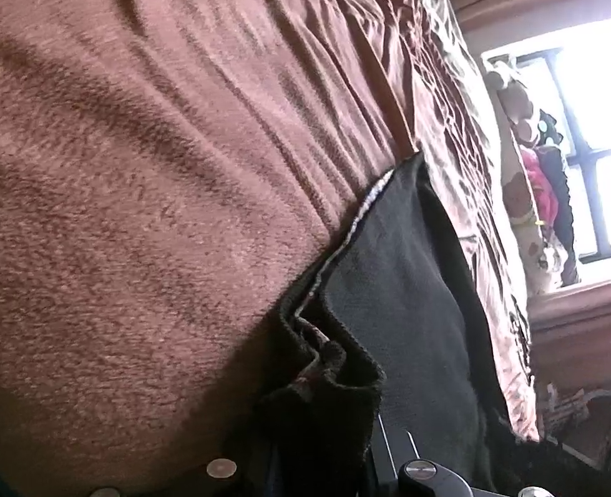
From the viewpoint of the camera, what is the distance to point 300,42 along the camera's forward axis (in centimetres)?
23.6

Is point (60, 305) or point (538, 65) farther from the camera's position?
point (538, 65)

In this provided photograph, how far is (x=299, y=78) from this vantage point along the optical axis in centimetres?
22.1

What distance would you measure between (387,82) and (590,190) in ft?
8.360

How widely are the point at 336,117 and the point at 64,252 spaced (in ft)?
0.693

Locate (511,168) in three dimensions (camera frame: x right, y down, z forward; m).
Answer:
(0.930, -0.389, 1.547)

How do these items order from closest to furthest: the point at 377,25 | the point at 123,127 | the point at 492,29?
1. the point at 123,127
2. the point at 377,25
3. the point at 492,29

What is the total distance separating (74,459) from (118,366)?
0.079ft

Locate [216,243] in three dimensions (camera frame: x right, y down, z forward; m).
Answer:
(-0.027, -0.002, 0.114)

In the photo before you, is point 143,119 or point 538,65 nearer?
point 143,119

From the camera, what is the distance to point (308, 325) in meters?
0.124

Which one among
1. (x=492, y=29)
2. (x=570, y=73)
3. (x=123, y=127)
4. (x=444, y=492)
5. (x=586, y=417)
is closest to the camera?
(x=444, y=492)

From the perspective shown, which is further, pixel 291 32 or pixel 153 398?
pixel 291 32

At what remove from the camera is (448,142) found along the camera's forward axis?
611 mm

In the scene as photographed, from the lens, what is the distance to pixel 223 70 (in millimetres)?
150

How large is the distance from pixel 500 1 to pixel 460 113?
840 millimetres

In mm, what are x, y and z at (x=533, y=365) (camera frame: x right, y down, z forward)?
(1221, 595, 1719)

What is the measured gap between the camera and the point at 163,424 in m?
0.081

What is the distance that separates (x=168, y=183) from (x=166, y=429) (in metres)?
0.066

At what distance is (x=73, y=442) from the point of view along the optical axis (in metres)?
0.063

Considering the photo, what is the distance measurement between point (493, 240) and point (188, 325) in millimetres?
836

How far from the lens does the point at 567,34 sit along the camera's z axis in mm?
1270

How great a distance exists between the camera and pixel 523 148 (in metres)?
1.663
